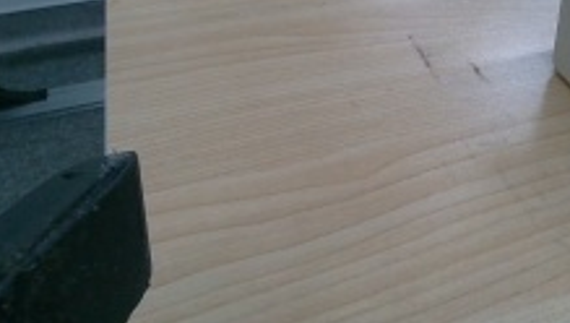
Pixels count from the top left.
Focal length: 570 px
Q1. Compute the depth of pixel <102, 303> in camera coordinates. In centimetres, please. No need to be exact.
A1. 8 centimetres

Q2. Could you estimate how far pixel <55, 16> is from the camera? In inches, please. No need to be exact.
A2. 55 inches

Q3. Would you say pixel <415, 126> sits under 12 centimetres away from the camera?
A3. Nope

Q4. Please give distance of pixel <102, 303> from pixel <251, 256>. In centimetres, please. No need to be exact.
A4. 12 centimetres

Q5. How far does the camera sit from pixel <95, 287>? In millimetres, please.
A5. 81 millimetres

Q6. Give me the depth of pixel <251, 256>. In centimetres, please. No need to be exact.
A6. 20 centimetres

